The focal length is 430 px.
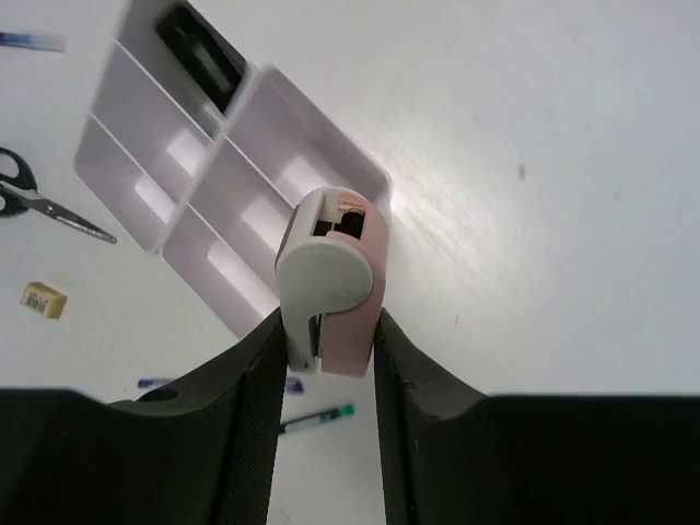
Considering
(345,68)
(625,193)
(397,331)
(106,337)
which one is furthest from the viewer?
(106,337)

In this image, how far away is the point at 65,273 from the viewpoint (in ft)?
1.29

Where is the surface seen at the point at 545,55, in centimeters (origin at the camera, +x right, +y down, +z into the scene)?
(15.3, -16.8, 33.3)

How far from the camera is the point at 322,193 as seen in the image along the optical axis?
0.402 ft

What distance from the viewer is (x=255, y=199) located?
35.4 cm

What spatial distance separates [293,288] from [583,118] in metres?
0.31

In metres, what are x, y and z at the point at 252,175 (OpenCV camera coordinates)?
(-0.072, -0.069, 0.314)

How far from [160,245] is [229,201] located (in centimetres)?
5.8

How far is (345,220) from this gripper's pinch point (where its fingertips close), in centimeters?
4.1

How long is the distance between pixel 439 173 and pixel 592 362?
18.9 cm

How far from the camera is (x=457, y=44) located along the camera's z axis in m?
0.34

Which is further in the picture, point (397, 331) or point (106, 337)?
point (106, 337)

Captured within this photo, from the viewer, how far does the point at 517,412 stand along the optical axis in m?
0.04

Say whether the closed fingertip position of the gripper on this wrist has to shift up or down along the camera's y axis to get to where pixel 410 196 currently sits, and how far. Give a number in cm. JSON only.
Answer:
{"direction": "up", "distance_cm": 7.5}

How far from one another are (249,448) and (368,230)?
6.1 cm

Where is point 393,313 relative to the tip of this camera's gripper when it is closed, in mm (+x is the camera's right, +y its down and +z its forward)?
(41, 20, 200)

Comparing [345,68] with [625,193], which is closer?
[625,193]

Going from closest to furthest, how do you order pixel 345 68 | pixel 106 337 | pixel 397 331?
pixel 397 331 → pixel 345 68 → pixel 106 337

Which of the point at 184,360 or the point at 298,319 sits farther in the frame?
the point at 184,360

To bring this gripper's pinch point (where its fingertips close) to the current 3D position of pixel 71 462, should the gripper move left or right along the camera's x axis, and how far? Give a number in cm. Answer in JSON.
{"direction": "left", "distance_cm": 1.9}

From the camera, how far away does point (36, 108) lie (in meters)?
0.40

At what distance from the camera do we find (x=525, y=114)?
1.099ft

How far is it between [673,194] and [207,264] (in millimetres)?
371

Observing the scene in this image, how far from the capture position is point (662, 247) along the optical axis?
0.32 m

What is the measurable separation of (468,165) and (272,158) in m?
0.15

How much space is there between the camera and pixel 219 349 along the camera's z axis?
0.37m

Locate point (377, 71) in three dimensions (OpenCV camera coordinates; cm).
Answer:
(2.3, -16.3, 35.2)
